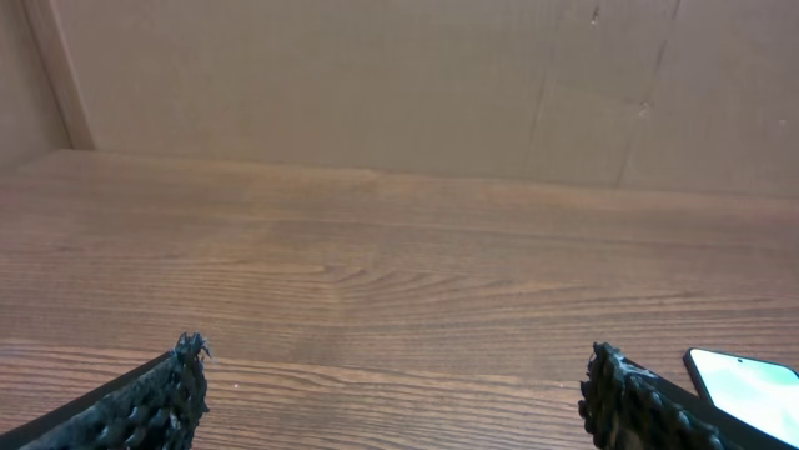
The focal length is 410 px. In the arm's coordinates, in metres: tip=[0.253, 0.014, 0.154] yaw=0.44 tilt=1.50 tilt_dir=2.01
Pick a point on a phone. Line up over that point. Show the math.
Phone: pixel (749, 380)
Where the gripper would land: below the picture
Gap right in the picture: about 0.271 m
Gap up in the picture: about 0.136 m
Picture right, in the arm's axes = (cos(yaw), sin(yaw)) = (cos(0.44), sin(0.44)) = (0.905, 0.426)
Picture up, in the arm's axes = (-sin(yaw), cos(yaw)) = (-0.426, 0.905)
Move = gap right * picture right + gap up * picture up = 0.271 * (0.905, 0.426) + 0.136 * (-0.426, 0.905) = (0.187, 0.239) m
Target = tip + move = (0.253, 0.014) + (0.187, 0.239) = (0.440, 0.253) m
Length of the move = sqrt(0.187^2 + 0.239^2) = 0.303 m
Lined up before the move (within 0.02 m)? 0.303 >= 0.02, so no
